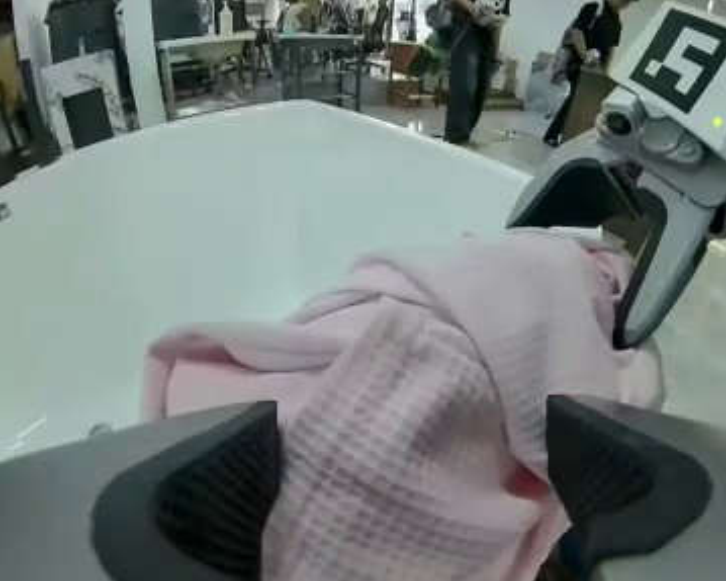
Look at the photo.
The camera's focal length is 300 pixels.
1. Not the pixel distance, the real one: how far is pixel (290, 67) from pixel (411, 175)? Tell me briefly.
~274.2cm
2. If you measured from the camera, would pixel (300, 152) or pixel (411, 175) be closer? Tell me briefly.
Pixel (411, 175).
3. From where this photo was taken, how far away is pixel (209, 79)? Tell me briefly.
Maybe 228.2cm.
